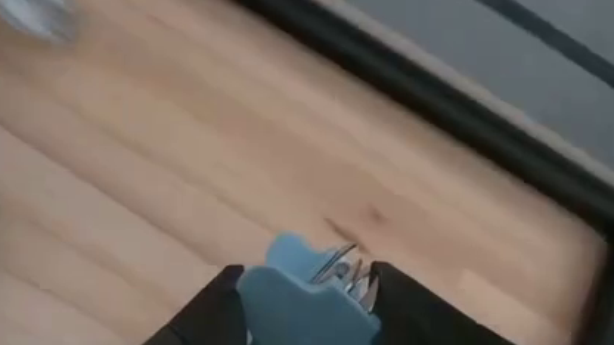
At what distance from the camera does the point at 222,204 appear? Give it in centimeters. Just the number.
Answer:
24.1
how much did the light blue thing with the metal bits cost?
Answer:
can't tell from the photo
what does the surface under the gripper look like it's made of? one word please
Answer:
wood
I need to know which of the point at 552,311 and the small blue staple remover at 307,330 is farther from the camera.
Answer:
point at 552,311
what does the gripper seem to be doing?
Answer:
it seems to be holding or picking up a small light blue object with shiny metal parts.
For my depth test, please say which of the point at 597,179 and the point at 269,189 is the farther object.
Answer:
point at 597,179
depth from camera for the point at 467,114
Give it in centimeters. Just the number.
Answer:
28.4
